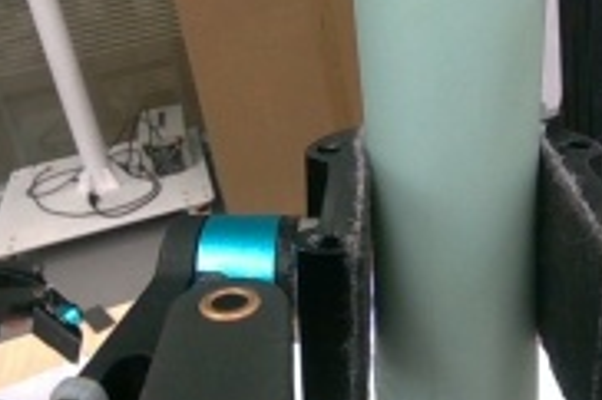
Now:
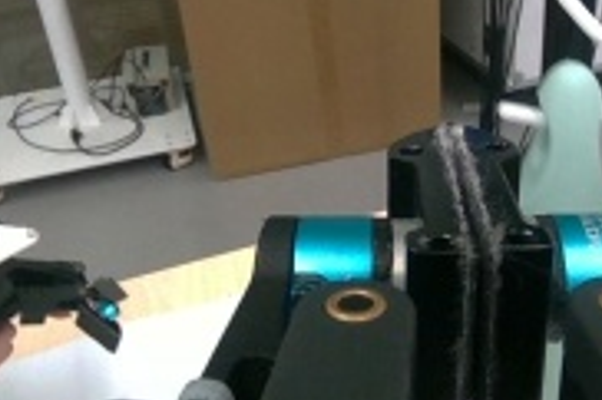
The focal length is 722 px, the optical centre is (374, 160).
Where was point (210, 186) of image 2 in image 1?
hidden
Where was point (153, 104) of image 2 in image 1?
[170, 162]
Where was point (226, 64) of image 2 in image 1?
[239, 113]
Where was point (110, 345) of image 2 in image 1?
[71, 354]
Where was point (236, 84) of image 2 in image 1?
[250, 133]
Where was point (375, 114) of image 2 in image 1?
hidden
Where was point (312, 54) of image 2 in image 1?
[326, 97]
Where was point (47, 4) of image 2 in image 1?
[60, 69]
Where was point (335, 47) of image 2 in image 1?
[349, 89]
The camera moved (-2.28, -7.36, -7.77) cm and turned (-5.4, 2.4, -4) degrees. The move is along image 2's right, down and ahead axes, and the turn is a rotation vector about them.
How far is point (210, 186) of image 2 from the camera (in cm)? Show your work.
Match in image 1: hidden, so can't triangulate
Depth ≈ 210.9 cm
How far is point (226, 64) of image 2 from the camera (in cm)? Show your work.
Match in image 1: (239, 113)
Lens distortion: small
Without the rotation = (239, 113) rotated by (5.4, -2.4, 4) degrees = (212, 33)
Parallax in y = 33 − 64 = -31 px
Pixels from centre = 33 − 160 = -127 px
Depth = (focal length × move down − pixels from centre × move ahead) ÷ parallax = (722 × (-7.36) − (-127) × (-7.77)) ÷ (-31) = (-5313.92 − 986.79) ÷ (-31) = -6300.71 ÷ (-31) = 203.2 cm
